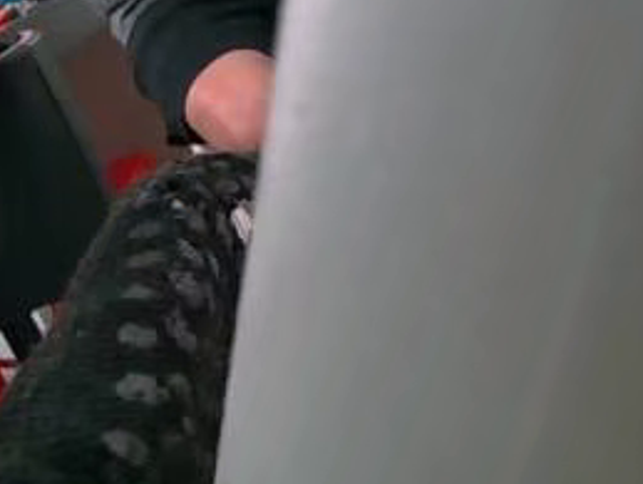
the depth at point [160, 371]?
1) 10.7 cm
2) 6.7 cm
2
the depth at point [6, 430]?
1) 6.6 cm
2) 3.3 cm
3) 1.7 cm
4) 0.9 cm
1
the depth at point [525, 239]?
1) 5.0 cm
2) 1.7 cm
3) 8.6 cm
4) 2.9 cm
1
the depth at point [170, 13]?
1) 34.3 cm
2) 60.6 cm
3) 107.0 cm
3
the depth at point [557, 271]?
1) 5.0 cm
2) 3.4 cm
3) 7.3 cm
1
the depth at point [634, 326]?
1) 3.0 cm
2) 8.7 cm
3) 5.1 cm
3
